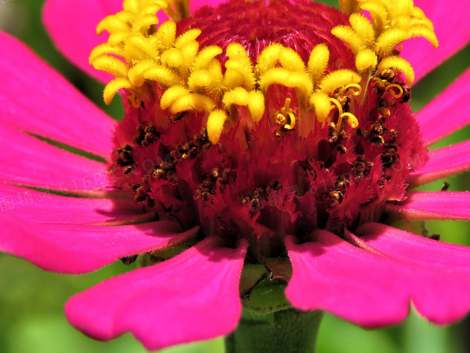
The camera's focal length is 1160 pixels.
How distant is the yellow pollen at pixel (x=277, y=63) from the red disc floret at pixel (x=266, y=150)? Answer in mm. Digits only.
6

How distant is the flower center at pixel (x=264, y=102) from pixel (x=338, y=167)? Answer in mm. Digits only.
7

How distant is pixel (x=146, y=113) from pixel (x=179, y=176)? Answer in mm. Digits only.
6

distance camera the yellow pollen at pixel (x=277, y=63)
Answer in mm. Digits only.
83

what depth is the red disc floret at pixel (x=266, y=150) at
Answer in mm. Digits only.
81

At what distance from the camera does the flower center appear? Answer in mm. Digits only.
81

